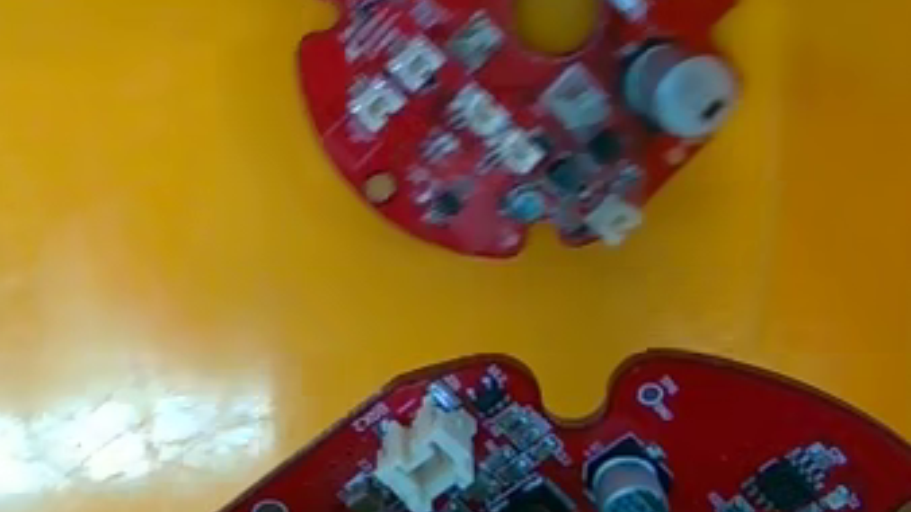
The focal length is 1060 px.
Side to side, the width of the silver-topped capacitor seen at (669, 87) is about 1.5 centimetres.
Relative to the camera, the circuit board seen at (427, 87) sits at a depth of 20.8 centimetres.
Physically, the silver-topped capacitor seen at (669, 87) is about 2.1 centimetres in length.
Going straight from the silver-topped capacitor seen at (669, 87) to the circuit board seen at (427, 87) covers 4.6 centimetres.
